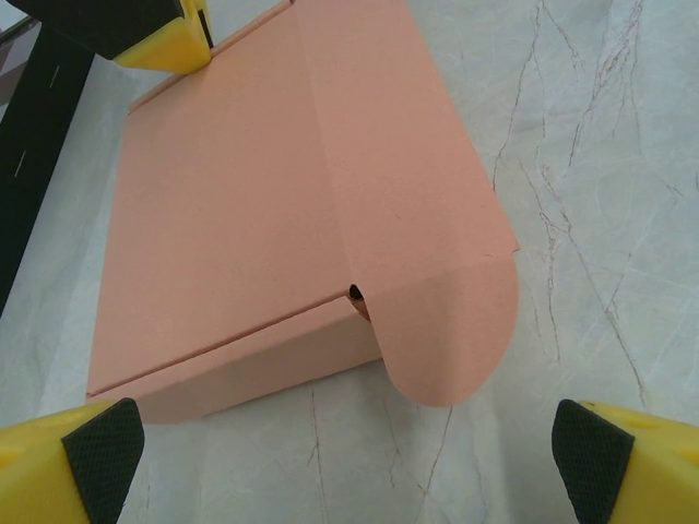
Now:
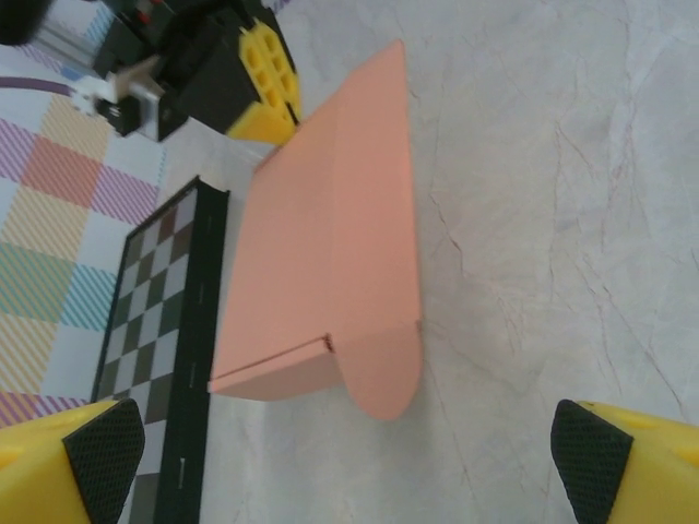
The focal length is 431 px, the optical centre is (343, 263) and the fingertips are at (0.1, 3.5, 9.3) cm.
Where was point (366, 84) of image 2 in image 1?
out of view
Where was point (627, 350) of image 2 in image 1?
[579, 303]
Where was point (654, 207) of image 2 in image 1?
[654, 114]
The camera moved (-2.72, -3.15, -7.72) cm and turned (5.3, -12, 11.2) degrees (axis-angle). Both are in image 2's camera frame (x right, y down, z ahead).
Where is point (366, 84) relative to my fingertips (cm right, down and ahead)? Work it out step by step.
Match in image 1: out of view, so can't triangulate
Estimated depth ≈ 20.5 cm
Right of the camera = (x − centre x) × depth / focal length = (366 − 343) × 20.5 / 431 = 1.1 cm
Down from the camera = (y − centre y) × depth / focal length = (84 − 263) × 20.5 / 431 = -8.5 cm
Offset = (right, down, depth) − fingertips = (1.1, -8.5, 20.5) − (0.1, 3.5, 9.3) = (1.0, -12.0, 11.2) cm
If I closed now, would that point be between the fingertips? no
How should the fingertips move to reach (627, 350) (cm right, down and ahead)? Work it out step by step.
Match in image 1: (579, 303)
Lens distortion: small
Without the rotation = (579, 303) rotated by (-5.3, 12, -11.2) degrees = (725, 289)
Shift in x = 725 − 627 = 98 px
Pixels from centre = 725 − 343 = 382 px
Depth = (focal length × move right − pixels from centre × move ahead) / shift = (431 × (-2.72) − 382 × (-7.72)) / 98 = (-1172.32 − (-2949.04)) / 98 = 1776.72 / 98 = 18.1 cm
Right of the camera ≈ 12.1 cm
Down from the camera ≈ 3.7 cm
Offset = (right, down, depth) − fingertips = (12.1, 3.7, 18.1) − (0.1, 3.5, 9.3) = (12.0, 0.2, 8.8) cm
If I closed now, would that point be between the fingertips? no
